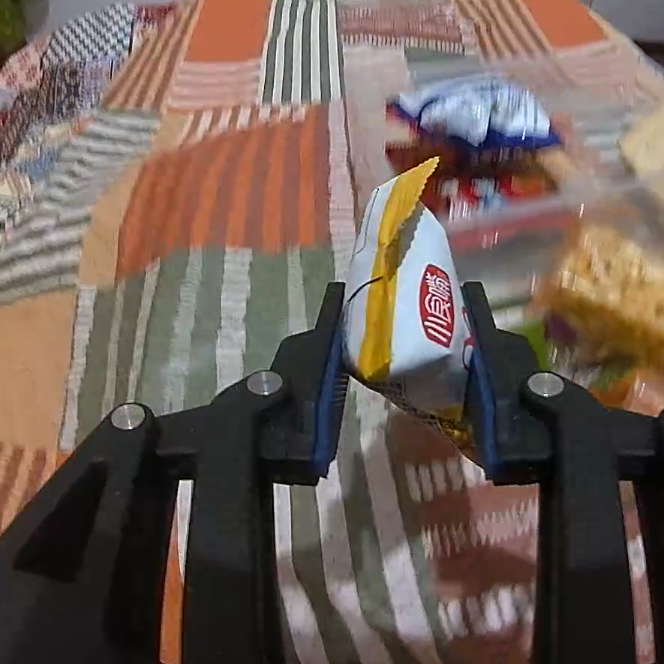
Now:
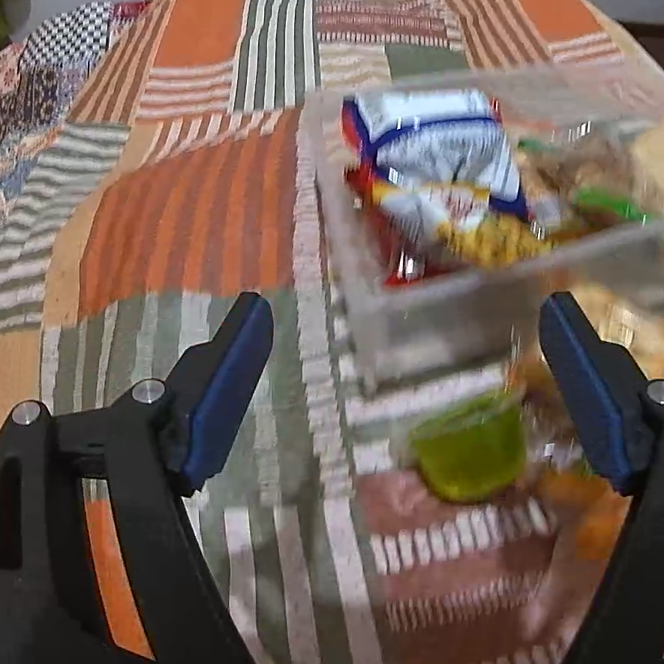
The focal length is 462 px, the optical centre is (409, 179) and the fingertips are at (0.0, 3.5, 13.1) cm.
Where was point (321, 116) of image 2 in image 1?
[349, 105]
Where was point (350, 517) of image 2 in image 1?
[385, 448]
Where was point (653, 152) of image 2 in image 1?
[651, 131]
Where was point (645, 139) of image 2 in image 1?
[645, 123]
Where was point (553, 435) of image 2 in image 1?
[570, 365]
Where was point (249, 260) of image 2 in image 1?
[288, 222]
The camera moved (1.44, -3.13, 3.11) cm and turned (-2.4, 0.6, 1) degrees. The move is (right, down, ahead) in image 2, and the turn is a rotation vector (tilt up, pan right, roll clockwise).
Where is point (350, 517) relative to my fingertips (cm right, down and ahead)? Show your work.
In image 1: (385, 448)
Lens distortion: too large to triangulate
Estimated depth: about 15.9 cm
Right of the camera: about -2.6 cm
Down from the camera: about 14.6 cm
From the fingertips = (right, down, depth) - fingertips = (-2.6, 14.6, 15.9) - (0.0, 3.5, 13.1) = (-2.6, 11.1, 2.8) cm
Is that point where the fingertips would close? no
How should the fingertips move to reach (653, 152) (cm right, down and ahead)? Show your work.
In image 1: (651, 131)
Lens distortion: noticeable, but triangulation still works here
With the camera's turn undone = (651, 131) rotated by (2.4, -0.6, -1) degrees = (645, 107)
Shift in y = 107 - 152 = -45 px
Pixels from centre = 107 - 179 = -72 px
Depth = (focal length * move down - pixels from centre * move ahead) / shift = (462 * (-3.13) - (-72) * 3.11) / (-45) = (-1446.06 - (-223.92)) / (-45) = -1222.14 / (-45) = 27.2 cm
Right of the camera: about 16.0 cm
Down from the camera: about -1.8 cm
From the fingertips = (right, down, depth) - fingertips = (16.0, -1.8, 27.2) - (0.0, 3.5, 13.1) = (16.0, -5.3, 14.1) cm
Is that point where the fingertips would close? no
